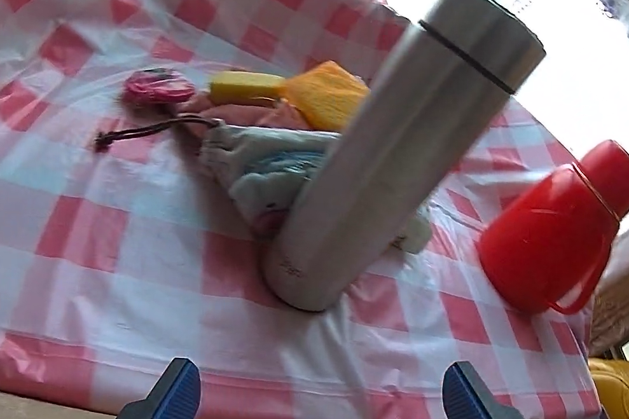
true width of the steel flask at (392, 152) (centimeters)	5.5
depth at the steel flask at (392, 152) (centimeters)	18.4
